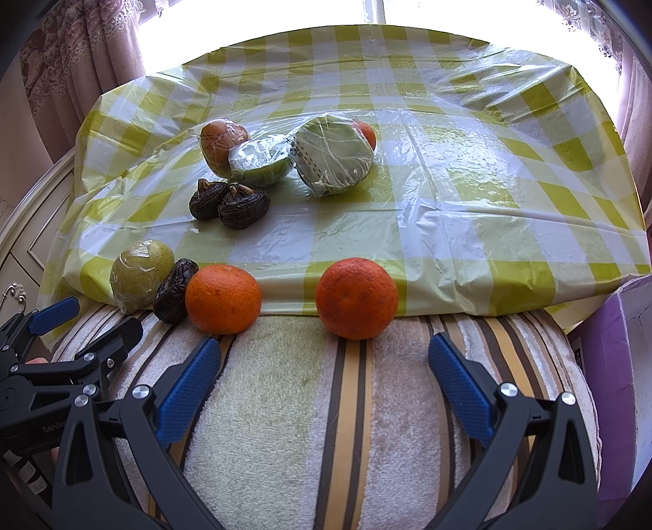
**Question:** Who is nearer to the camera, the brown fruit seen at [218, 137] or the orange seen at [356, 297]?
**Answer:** The orange

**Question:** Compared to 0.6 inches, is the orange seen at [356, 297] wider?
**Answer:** Yes

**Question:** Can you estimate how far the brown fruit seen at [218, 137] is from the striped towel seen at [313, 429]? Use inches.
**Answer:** Roughly 9.1 inches

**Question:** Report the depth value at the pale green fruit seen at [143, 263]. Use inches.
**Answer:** Roughly 5.7 inches

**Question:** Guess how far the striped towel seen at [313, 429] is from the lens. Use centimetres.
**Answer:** Roughly 7.9 centimetres

